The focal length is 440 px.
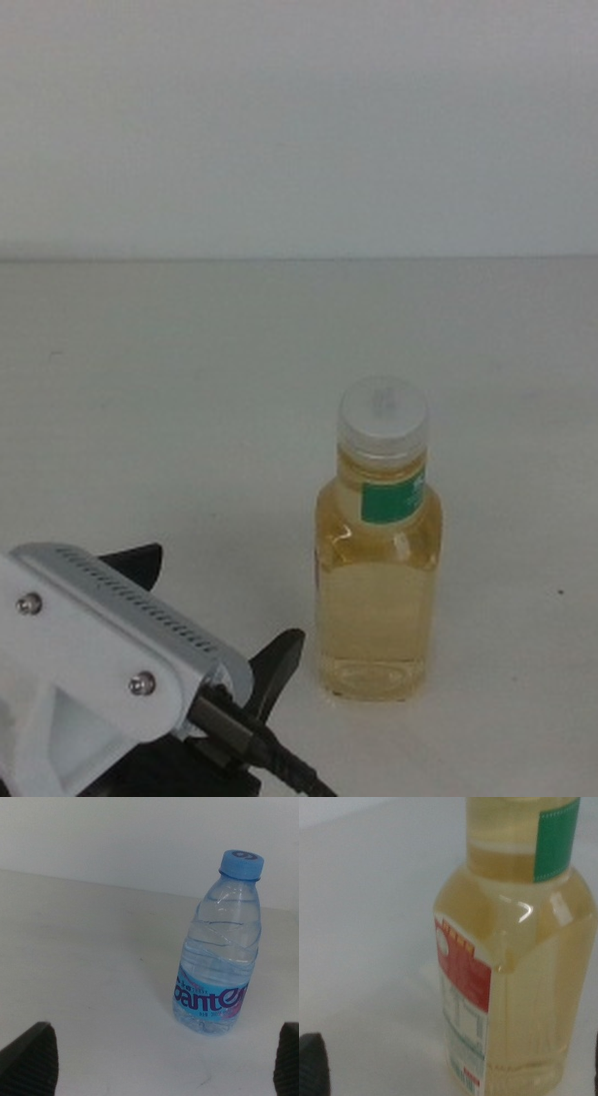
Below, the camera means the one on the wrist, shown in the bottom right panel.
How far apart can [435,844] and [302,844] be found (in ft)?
0.506

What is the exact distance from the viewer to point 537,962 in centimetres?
17.9

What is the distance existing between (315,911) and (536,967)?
0.283 meters

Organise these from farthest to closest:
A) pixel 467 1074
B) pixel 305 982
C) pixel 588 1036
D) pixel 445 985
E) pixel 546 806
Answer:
pixel 305 982, pixel 588 1036, pixel 467 1074, pixel 445 985, pixel 546 806

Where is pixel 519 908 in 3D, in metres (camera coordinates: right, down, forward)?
(0.028, -0.015, 0.170)

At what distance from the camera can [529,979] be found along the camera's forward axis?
181 mm

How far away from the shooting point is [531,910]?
0.562ft

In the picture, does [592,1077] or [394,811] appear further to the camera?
[394,811]

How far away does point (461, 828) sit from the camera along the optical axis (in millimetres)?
522

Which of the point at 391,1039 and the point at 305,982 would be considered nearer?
the point at 391,1039

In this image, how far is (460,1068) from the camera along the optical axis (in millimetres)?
248

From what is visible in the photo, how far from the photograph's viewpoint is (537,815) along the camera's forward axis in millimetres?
153

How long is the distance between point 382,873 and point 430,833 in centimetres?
9.5

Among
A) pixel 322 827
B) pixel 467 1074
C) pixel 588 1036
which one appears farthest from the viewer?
pixel 322 827

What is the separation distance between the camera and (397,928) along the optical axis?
1.258 feet

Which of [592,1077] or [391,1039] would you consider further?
[391,1039]

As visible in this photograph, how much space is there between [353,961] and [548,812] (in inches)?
9.24

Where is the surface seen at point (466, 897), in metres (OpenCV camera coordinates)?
(0.007, -0.020, 0.178)

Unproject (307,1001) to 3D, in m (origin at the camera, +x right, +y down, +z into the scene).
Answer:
(-0.104, 0.040, 0.325)

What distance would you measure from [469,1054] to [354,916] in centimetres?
21.8

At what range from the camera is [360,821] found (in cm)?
54.8

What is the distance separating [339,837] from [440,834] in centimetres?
11.9

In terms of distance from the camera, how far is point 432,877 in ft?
1.456
